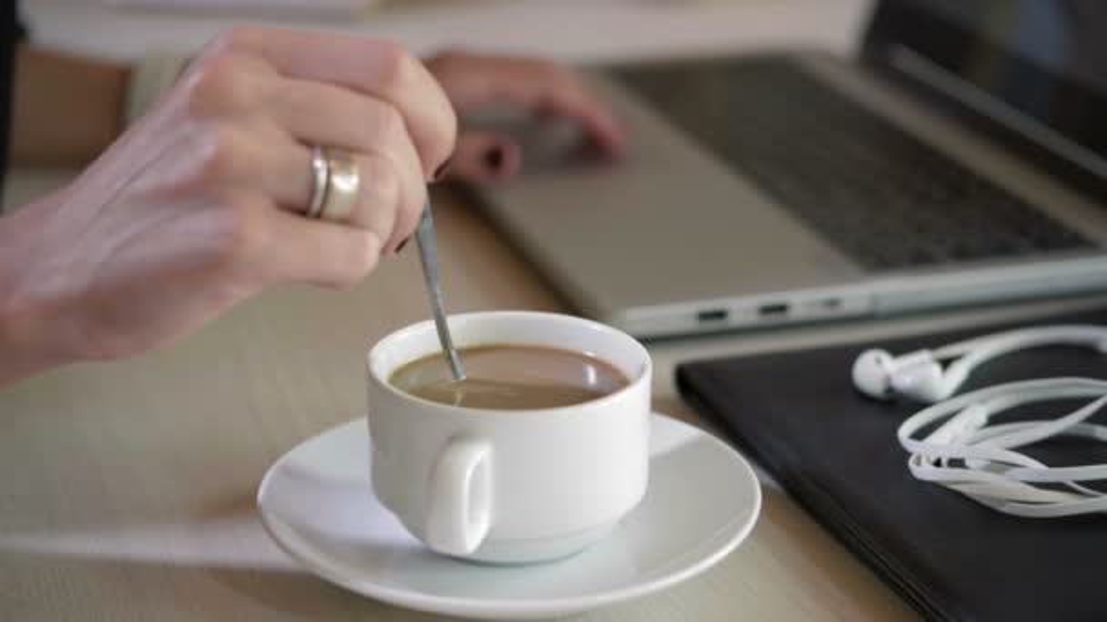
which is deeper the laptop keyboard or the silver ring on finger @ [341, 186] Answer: The laptop keyboard.
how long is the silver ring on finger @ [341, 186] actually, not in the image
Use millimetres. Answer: Roughly 20 mm.
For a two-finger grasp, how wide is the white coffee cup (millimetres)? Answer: Roughly 77 mm.
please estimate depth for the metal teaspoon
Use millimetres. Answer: Roughly 706 mm.
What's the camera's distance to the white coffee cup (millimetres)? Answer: Roughly 653 mm.
